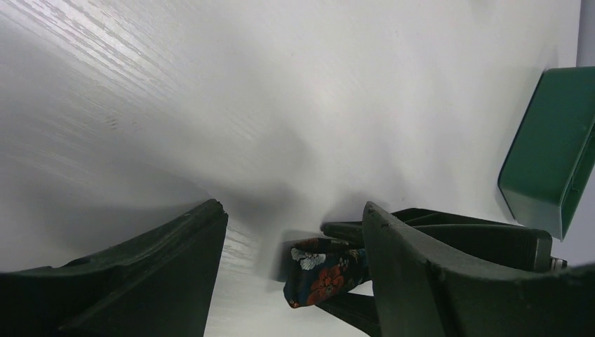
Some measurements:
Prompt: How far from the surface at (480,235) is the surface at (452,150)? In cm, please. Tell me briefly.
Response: As the crow flies, the surface at (452,150) to the surface at (480,235) is 20 centimeters.

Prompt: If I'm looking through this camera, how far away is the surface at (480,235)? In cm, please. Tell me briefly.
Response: The camera sees the surface at (480,235) at a depth of 16 centimeters.

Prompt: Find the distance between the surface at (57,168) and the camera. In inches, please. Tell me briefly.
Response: The range from the camera to the surface at (57,168) is 4 inches.

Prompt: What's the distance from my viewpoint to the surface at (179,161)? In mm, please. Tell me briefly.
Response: In camera coordinates, the surface at (179,161) has a depth of 133 millimeters.

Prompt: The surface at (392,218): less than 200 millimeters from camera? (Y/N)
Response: Y.

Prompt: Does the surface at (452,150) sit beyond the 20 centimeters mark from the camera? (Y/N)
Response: Y.

